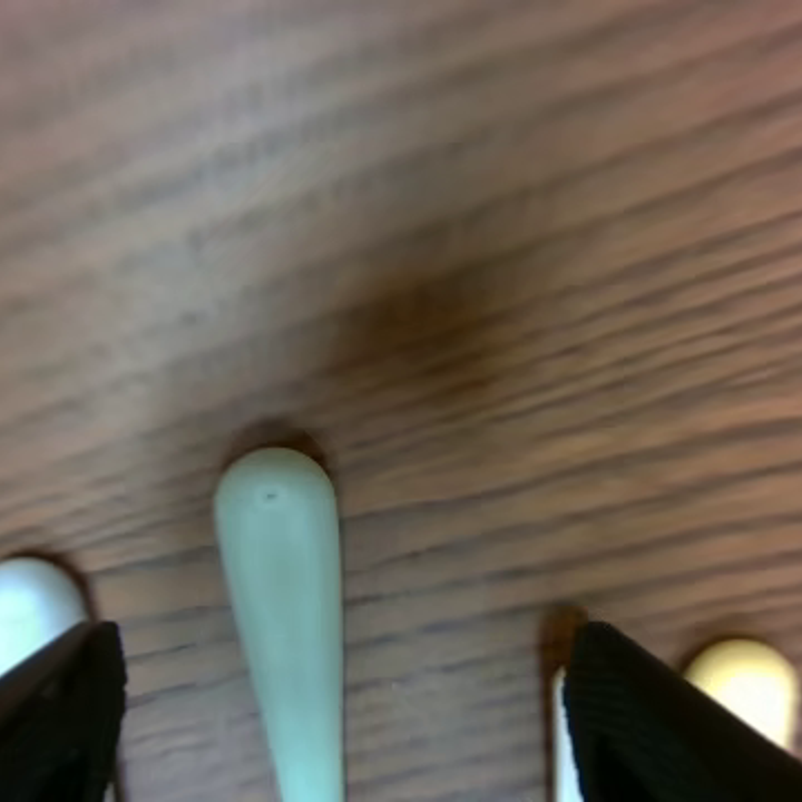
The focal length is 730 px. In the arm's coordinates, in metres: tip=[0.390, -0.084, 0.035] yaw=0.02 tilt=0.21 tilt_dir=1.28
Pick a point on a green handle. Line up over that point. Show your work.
Green handle: at (279, 602)
Where the gripper would land: (318, 534)
Offset right in the picture ≈ -0.007 m
Offset up in the picture ≈ -0.014 m
Picture right, in the arm's axes = (cos(yaw), sin(yaw)) = (cos(0.02), sin(0.02)) = (1.000, 0.020)
Picture up, in the arm's axes = (-sin(yaw), cos(yaw)) = (-0.020, 1.000)
Move = offset right * picture right + offset up * picture up = -0.007 * (1.000, 0.020) + (-0.014) * (-0.020, 1.000) = (-0.007, -0.014) m
New position = tip + move = (0.390, -0.084) + (-0.007, -0.014) = (0.383, -0.098) m
Distance to move = sqrt((-0.007)^2 + (-0.014)^2) = 0.016 m
Lined up to begin with (within 0.02 m)? 0.016 < 0.02, so yes
